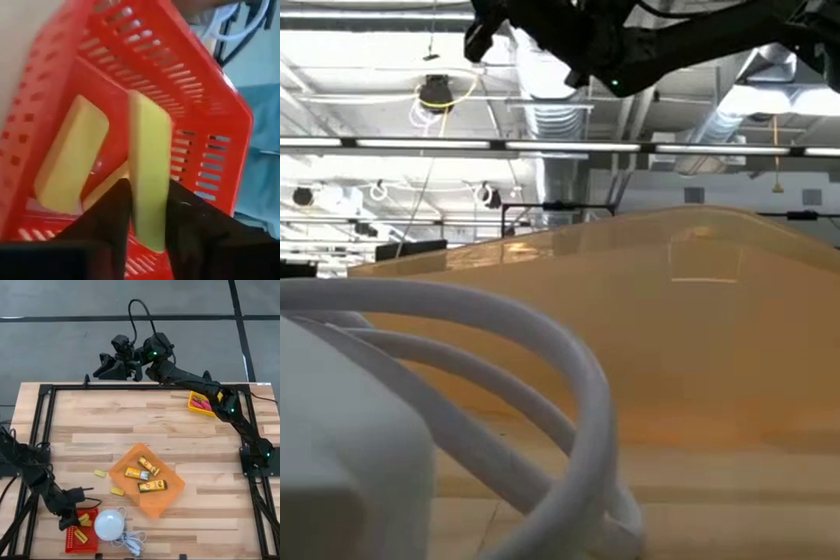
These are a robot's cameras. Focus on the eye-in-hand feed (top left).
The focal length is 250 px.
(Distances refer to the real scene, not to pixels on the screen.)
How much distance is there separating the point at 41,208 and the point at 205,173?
118 mm

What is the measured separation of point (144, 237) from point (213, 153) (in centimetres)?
12.1

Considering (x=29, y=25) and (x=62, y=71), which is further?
(x=29, y=25)

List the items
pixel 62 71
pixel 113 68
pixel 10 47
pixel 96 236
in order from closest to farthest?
pixel 96 236, pixel 62 71, pixel 10 47, pixel 113 68

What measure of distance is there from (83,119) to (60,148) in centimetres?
1.9

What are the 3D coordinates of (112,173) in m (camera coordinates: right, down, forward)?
(-0.018, 0.022, 0.164)

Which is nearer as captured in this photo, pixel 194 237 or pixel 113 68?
pixel 194 237

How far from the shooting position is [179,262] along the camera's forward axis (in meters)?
0.08

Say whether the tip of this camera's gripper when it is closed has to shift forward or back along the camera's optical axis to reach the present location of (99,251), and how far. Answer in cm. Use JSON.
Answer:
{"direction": "back", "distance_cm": 7.6}

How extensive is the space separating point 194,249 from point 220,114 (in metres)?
0.14

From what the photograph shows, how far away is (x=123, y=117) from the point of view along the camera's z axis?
169 mm

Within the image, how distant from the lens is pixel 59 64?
0.08 m

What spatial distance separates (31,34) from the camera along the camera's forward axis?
11.8 cm

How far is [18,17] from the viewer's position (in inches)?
4.43

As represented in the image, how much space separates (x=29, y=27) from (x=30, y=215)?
93 mm

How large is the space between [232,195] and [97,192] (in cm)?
9.3

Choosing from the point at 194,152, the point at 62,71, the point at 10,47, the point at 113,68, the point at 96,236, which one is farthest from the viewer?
the point at 194,152

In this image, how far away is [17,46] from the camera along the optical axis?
113mm

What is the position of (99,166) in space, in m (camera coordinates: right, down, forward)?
(-0.026, 0.017, 0.158)

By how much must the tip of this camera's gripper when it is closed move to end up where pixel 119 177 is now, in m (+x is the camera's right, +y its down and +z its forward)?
(-0.016, 0.003, 0.048)

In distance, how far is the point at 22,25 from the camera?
0.374ft

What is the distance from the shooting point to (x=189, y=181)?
0.641 feet

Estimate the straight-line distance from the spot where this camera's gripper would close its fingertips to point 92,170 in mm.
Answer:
54

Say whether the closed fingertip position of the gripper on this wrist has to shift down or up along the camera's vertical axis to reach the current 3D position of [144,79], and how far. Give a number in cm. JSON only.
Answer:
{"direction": "up", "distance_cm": 5.7}

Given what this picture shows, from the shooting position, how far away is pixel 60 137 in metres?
0.12

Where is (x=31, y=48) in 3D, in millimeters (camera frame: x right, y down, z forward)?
(-51, -43, 115)

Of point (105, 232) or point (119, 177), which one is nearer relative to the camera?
point (105, 232)
